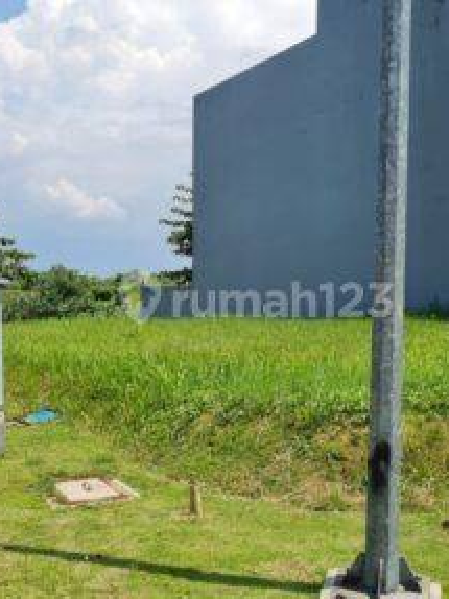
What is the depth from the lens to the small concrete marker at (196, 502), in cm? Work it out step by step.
Edges: (194, 482), (196, 517)
Real span across the line of sight ≈ 26.7 cm
Apparent span = sqrt((196 - 194)^2 + (517 - 482)^2) = 35 px
Focal length ≈ 850 px
Depth = focal length * real span / apparent span = 850 * 26.7 / 35 = 648.4 cm
